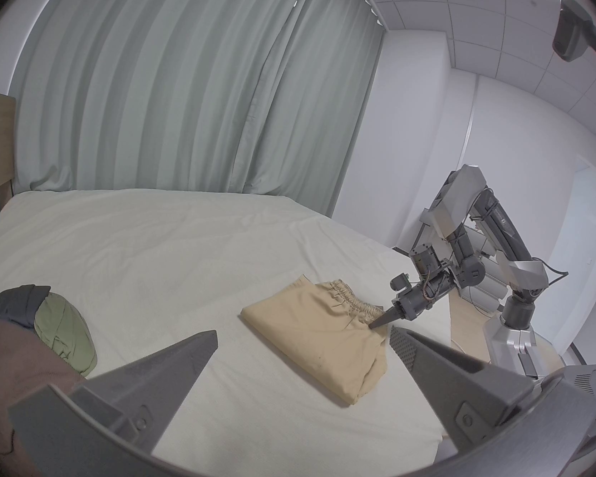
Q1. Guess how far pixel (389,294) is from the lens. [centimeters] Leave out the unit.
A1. 56.8

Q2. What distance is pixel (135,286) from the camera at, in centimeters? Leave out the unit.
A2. 29.8

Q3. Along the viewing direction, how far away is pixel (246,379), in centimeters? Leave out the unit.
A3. 22.9

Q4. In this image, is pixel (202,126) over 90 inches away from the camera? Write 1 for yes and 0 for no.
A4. 0

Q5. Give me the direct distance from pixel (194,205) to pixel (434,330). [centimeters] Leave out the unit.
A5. 109.9

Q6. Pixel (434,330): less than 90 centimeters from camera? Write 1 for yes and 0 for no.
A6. 1

